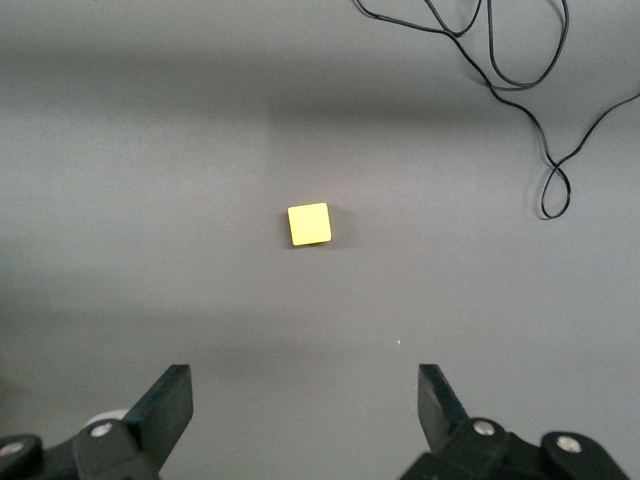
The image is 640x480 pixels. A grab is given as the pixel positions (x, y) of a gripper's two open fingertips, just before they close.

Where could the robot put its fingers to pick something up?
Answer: [[285, 227], [336, 219]]

